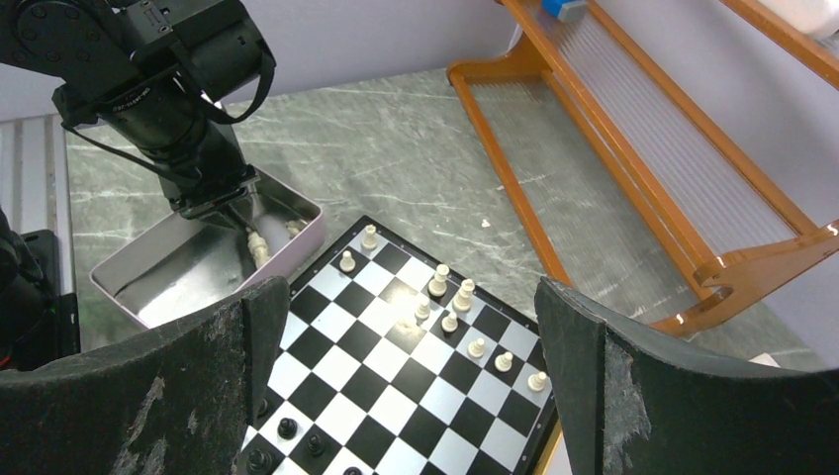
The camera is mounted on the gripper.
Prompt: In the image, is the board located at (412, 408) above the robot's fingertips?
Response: no

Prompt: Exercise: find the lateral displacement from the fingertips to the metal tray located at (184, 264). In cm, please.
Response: left by 24.7 cm

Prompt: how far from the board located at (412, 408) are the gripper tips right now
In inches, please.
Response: 10.4 in

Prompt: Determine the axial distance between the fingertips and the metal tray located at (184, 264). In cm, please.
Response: 18.0 cm

